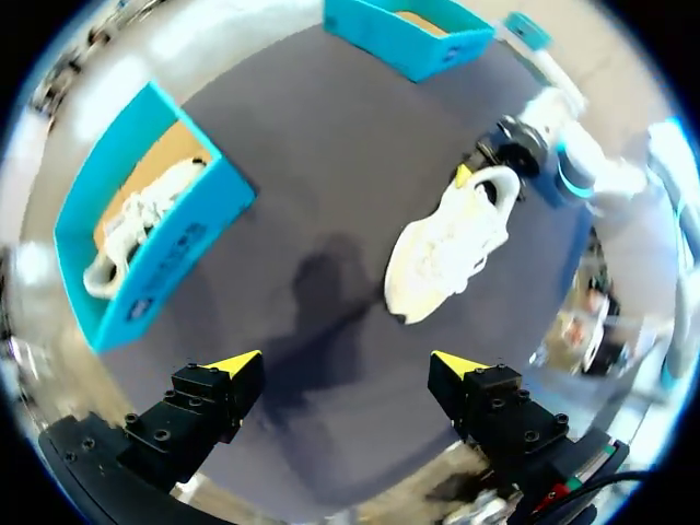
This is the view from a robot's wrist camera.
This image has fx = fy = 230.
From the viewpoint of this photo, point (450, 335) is 0.367 metres away.
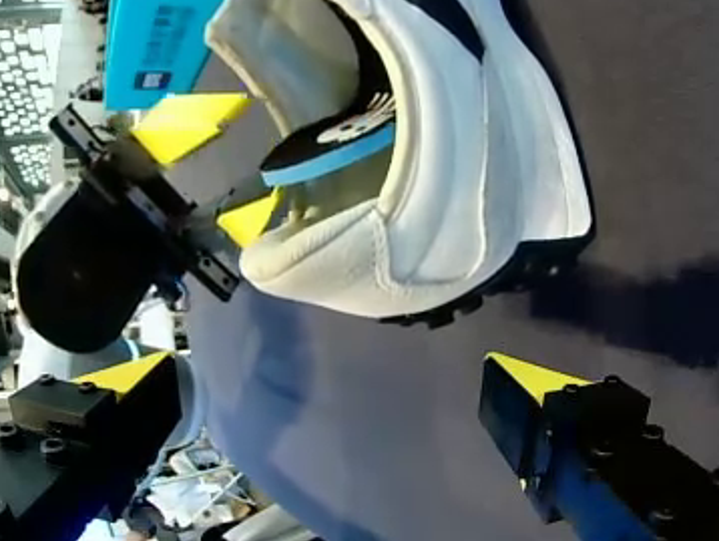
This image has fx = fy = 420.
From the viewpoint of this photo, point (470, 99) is 0.120 metres away.
